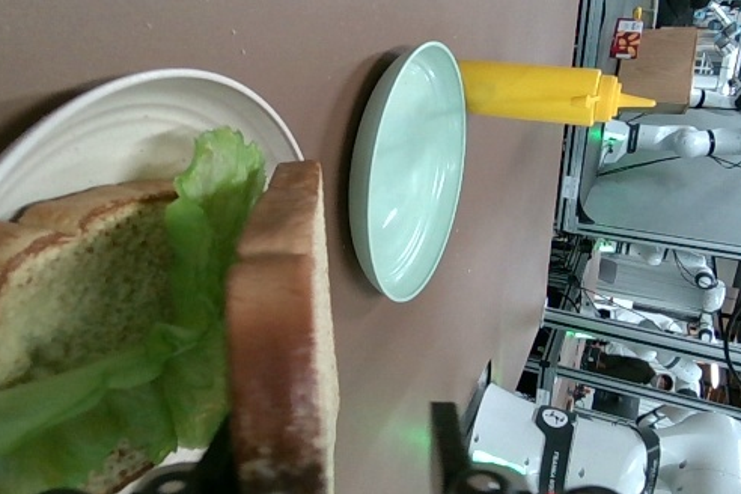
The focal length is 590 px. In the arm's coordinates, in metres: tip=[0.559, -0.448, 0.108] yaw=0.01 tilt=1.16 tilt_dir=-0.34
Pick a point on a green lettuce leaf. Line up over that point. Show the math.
Green lettuce leaf: at (189, 297)
Where the gripper would land: (124, 357)
Offset right in the picture ≈ 0.027 m
Offset up in the picture ≈ 0.010 m
Picture right, in the arm's axes = (cos(yaw), sin(yaw)) = (cos(0.01), sin(0.01)) = (1.000, 0.010)
Picture up, in the arm's axes = (-sin(yaw), cos(yaw)) = (-0.010, 1.000)
Move = offset right × picture right + offset up × picture up = 0.027 × (1.000, 0.010) + 0.010 × (-0.010, 1.000) = (0.027, 0.010) m
Goal = tip + move = (0.559, -0.448) + (0.027, 0.010) = (0.586, -0.438) m
Distance to move = √(0.027² + 0.010²) = 0.029 m
Lined up before moving (within 0.02 m)? 0.029 ≥ 0.02, so no
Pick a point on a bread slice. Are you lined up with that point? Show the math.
Bread slice: at (51, 280)
Where the gripper would land: (124, 357)
Offset right in the picture ≈ -0.011 m
Offset up in the picture ≈ 0.033 m
Picture right, in the arm's axes = (cos(yaw), sin(yaw)) = (cos(0.01), sin(0.01)) = (1.000, 0.010)
Picture up, in the arm's axes = (-sin(yaw), cos(yaw)) = (-0.010, 1.000)
Move = offset right × picture right + offset up × picture up = -0.011 × (1.000, 0.010) + 0.033 × (-0.010, 1.000) = (-0.011, 0.033) m
Goal = tip + move = (0.559, -0.448) + (-0.011, 0.033) = (0.548, -0.415) m
Distance to move = √((-0.011)² + 0.033²) = 0.035 m
Lined up (within 0.02 m)? 0.035 ≥ 0.02, so no
